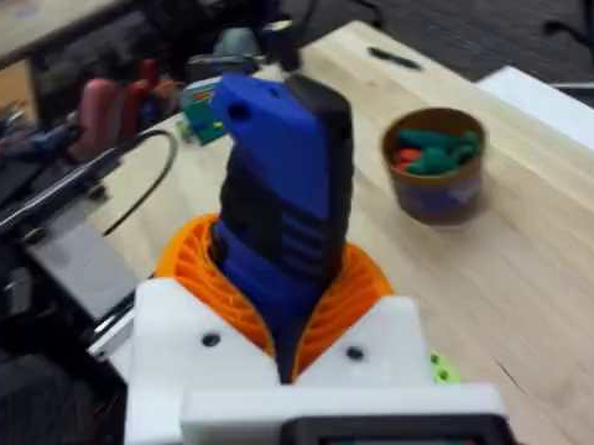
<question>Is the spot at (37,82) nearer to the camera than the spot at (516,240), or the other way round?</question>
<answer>The spot at (516,240).</answer>
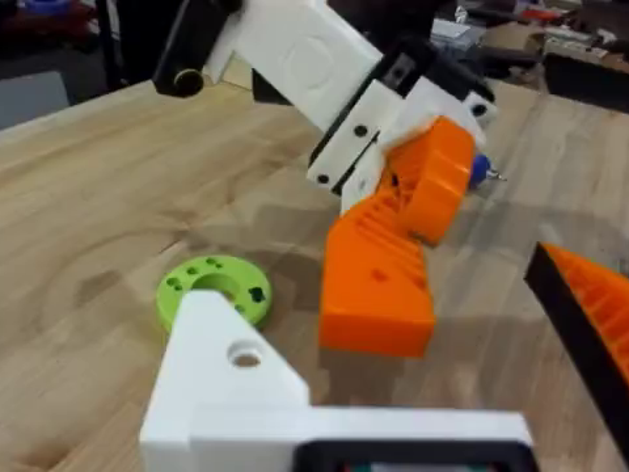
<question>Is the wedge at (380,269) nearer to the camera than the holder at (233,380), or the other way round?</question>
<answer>The holder.</answer>
